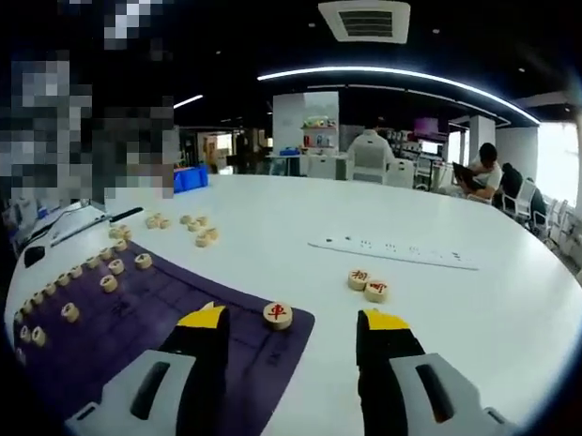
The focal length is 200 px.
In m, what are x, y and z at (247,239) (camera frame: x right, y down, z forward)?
(-0.074, 0.036, 0.327)

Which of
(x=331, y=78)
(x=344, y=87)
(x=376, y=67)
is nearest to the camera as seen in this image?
(x=376, y=67)

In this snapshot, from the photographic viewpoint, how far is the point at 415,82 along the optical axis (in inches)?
118.93

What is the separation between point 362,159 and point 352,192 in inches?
76.80

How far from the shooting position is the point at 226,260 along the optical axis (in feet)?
0.879

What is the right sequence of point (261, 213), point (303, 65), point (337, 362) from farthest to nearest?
point (303, 65) → point (261, 213) → point (337, 362)

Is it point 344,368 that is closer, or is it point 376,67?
point 344,368

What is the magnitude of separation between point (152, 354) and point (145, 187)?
1.159 meters

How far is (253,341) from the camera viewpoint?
0.470 ft

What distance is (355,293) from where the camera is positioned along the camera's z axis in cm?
20.0

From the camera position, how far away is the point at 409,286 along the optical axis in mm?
200

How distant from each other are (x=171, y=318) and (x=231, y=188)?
607 millimetres

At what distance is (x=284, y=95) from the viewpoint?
4.719 meters

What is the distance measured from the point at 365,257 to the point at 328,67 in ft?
13.216

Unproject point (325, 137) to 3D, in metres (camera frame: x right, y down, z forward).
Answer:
(0.653, -1.546, 3.526)

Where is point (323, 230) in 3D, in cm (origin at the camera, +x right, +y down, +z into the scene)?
(6.0, 2.2, 36.1)

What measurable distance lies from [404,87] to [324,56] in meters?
2.474

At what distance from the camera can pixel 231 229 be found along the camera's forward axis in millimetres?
369

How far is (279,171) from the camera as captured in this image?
4020mm

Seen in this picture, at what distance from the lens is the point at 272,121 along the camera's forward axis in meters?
5.065

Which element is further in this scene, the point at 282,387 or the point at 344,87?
the point at 344,87

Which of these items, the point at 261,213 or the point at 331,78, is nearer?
the point at 261,213

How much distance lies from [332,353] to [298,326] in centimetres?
4.1
